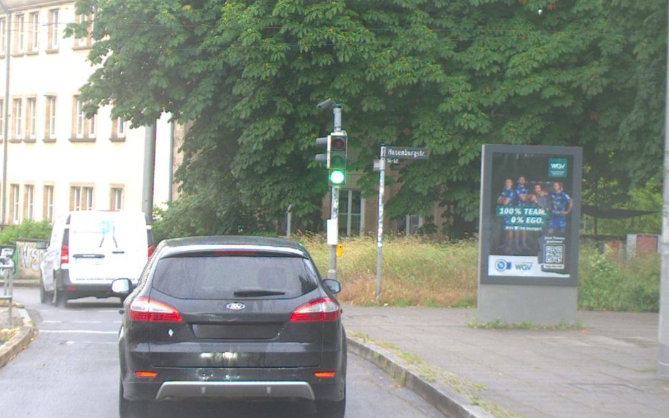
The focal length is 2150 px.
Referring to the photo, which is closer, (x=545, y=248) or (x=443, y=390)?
(x=443, y=390)

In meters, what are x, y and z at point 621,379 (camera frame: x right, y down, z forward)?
(2.58, 1.53, 19.49)

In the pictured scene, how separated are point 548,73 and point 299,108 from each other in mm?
6176

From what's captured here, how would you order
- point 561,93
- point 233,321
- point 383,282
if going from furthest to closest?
point 561,93
point 383,282
point 233,321

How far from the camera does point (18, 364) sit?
72.5 ft

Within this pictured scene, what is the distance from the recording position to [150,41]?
54368 mm

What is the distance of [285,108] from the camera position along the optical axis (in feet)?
171

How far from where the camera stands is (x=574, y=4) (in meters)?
51.4

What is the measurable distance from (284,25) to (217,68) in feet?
6.67

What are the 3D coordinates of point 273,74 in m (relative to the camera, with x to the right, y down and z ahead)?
(-1.47, -3.21, 51.82)

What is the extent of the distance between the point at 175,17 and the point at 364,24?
726 cm

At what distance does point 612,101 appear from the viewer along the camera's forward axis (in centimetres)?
5427

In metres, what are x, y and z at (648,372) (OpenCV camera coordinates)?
(2.94, 1.52, 20.22)

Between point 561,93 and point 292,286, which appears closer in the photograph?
point 292,286

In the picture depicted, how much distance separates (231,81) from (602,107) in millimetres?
9892

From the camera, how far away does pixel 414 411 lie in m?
17.7

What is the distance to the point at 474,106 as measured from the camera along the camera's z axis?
49926 mm

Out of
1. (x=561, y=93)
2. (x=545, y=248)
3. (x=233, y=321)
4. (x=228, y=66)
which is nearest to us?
(x=233, y=321)

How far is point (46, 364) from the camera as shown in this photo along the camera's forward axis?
22484 millimetres

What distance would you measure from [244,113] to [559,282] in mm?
25031

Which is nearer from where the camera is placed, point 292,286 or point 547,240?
point 292,286

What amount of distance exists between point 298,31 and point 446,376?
104ft

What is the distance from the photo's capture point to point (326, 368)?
15847mm
